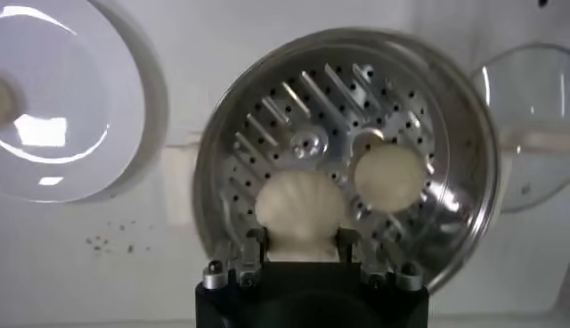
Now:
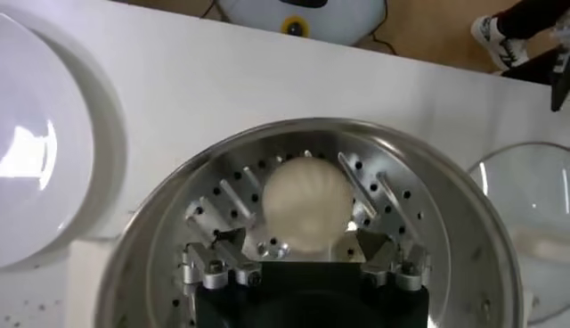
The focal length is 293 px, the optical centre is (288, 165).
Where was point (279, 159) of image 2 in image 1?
[303, 73]
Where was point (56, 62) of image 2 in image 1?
[99, 17]
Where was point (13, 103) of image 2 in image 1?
[70, 59]
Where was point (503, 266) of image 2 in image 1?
[487, 136]
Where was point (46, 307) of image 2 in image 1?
[125, 227]
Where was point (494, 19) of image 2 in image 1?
out of view
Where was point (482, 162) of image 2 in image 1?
[485, 66]
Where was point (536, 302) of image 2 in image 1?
[526, 190]
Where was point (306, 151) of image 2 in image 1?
[326, 65]
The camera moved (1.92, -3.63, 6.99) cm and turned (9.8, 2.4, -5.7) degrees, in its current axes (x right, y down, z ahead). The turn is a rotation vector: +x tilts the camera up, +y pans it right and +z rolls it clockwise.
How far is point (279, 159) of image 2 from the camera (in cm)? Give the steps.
In image 1: (303, 73)
Lens distortion: small
Without the rotation = (303, 73) rotated by (-9.8, -2.4, 5.7) degrees = (297, 127)
Parallax in y = 127 - 159 = -32 px
Pixels from centre = 127 - 165 = -38 px
Depth = (focal length * move down - pixels from centre * move ahead) / parallax = (293 * (-3.63) - (-38) * 6.99) / (-32) = (-1063.59 - (-265.62)) / (-32) = -797.97 / (-32) = 24.9 cm
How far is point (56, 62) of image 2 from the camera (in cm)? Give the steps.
In image 1: (99, 17)
Lens distortion: small
Without the rotation = (99, 17) rotated by (-9.8, -2.4, 5.7) degrees = (109, 55)
Parallax in x = 109 - 56 = 53 px
Pixels from centre = 109 - 288 = -179 px
Depth = (focal length * move right - pixels from centre * move ahead) / parallax = (293 * 1.92 - (-179) * 6.99) / 53 = (562.56 - (-1251.21)) / 53 = 1813.77 / 53 = 34.2 cm
